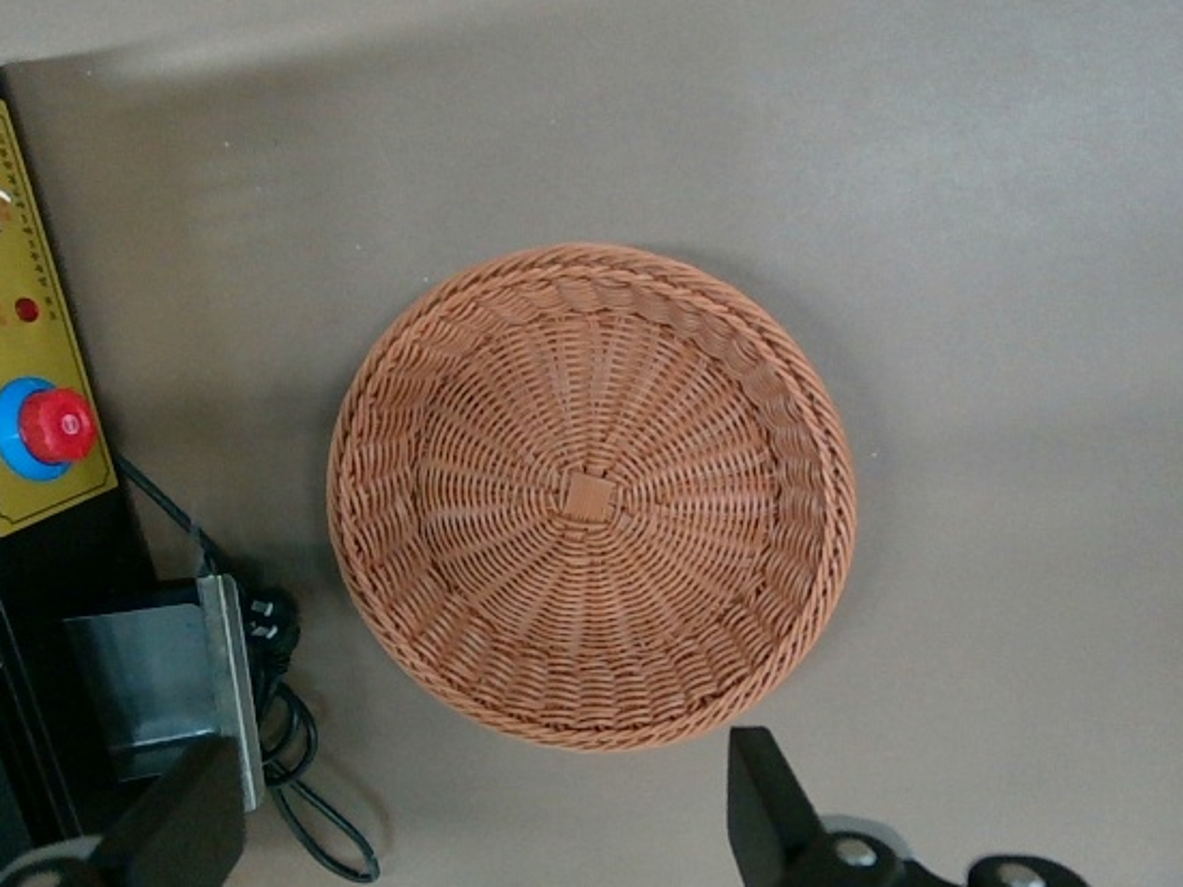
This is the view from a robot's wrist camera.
With the red button @ x=56, y=422 in the right hand and the round reddish-brown basket @ x=591, y=497 in the left, each pinched across its width, which hand has the larger gap between its fingers, right arm or left arm? left arm
Comparing the round reddish-brown basket @ x=591, y=497 with the red button @ x=56, y=422, is it an error to call the round reddish-brown basket @ x=591, y=497 the smaller one? yes
